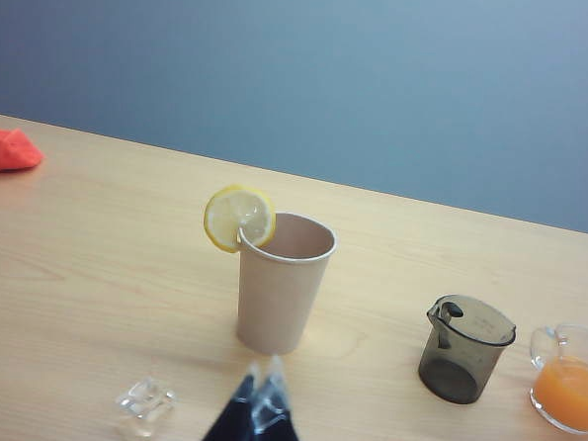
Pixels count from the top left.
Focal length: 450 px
> Give me the depth of pixel (382, 169). Measure in inches. Use a full sentence.
The depth at pixel (382, 169) is 28.7 inches.
> Pixel (62, 173) and pixel (289, 143): which is further from the camera? Use a full sentence.
Comparing pixel (289, 143) and pixel (62, 173), the more distant object is pixel (289, 143).
> I want the depth gap: how far behind pixel (425, 283) is pixel (311, 181) (inches)? Use a full sentence.
Pixel (311, 181) sits deeper in the scene than pixel (425, 283), by 8.9 inches.
> In this picture, how far from the camera is pixel (426, 80) (inches)? Use a full sentence.
Pixel (426, 80) appears at a camera distance of 26.4 inches.
